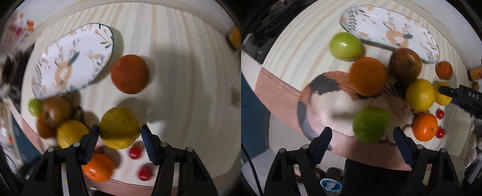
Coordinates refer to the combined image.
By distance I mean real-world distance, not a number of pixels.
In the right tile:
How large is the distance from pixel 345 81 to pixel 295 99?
0.113 meters

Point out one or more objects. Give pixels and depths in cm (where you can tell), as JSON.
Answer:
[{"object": "blue-lidded container", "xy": [331, 184]}, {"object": "oval floral plate", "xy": [390, 32], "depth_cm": 17.3}, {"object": "small jar", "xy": [476, 73]}, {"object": "green lime", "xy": [371, 124], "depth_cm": 12.8}, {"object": "green fruit", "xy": [345, 45], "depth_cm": 12.6}, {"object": "brown-red apple", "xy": [406, 64], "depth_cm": 12.7}]

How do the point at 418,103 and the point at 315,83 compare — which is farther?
the point at 315,83

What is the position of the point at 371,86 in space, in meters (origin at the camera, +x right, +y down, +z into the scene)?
(0.013, -0.023, 0.132)

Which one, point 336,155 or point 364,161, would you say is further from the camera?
point 336,155

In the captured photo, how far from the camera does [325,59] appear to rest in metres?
0.165

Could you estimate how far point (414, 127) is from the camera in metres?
0.162

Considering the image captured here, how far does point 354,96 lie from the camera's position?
171mm

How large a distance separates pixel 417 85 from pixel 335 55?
0.148m

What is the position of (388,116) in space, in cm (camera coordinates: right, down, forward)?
(4.2, 2.3, 14.1)

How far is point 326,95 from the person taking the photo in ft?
0.544

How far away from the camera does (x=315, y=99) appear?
163 mm

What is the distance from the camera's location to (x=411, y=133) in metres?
0.185

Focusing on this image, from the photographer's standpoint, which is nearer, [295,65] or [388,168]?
[295,65]

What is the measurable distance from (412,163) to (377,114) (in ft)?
0.285

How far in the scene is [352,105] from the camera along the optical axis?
6.73 inches

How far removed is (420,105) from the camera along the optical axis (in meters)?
0.136

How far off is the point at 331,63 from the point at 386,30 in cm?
15.8
